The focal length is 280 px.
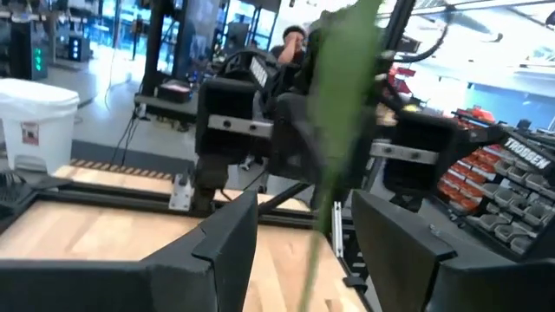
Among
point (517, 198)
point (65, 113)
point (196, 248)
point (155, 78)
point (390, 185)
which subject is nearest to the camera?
point (196, 248)

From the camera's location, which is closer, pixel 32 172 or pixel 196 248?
pixel 196 248

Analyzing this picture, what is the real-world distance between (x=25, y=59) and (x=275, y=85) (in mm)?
3790

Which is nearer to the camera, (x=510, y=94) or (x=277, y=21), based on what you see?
(x=510, y=94)

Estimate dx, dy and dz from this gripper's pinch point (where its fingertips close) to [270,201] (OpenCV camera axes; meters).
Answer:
(-0.038, 0.100, 0.684)

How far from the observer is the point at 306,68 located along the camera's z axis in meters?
0.280

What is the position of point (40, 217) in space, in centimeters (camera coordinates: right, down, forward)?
(-50.8, 12.5, 58.9)

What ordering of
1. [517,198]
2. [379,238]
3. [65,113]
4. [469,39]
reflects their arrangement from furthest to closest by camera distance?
[469,39]
[517,198]
[65,113]
[379,238]

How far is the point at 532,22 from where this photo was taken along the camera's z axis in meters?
3.842

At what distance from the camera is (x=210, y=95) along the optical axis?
20.2 cm

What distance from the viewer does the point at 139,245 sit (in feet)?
1.962

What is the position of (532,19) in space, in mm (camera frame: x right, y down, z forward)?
(3467, -1914, 3824)

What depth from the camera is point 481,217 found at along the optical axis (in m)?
3.161

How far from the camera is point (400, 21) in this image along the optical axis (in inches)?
25.60

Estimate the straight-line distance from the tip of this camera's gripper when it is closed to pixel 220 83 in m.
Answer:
0.127

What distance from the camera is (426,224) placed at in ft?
0.254

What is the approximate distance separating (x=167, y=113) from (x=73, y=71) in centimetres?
473.6

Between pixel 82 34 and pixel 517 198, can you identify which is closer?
pixel 517 198

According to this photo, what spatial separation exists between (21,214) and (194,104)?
2.599ft

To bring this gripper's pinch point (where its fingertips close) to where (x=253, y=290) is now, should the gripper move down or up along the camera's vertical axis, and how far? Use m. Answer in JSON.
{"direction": "down", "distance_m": 0.249}

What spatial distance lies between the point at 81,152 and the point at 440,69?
5.335m

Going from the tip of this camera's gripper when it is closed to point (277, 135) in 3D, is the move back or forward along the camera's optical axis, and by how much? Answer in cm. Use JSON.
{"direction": "forward", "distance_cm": 8.8}

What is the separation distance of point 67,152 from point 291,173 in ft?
8.985

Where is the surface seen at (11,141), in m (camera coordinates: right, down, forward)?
(-1.992, -0.129, 2.067)

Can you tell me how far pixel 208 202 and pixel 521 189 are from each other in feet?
11.495

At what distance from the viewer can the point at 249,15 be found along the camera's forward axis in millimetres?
4782

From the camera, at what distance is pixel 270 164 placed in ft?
0.670
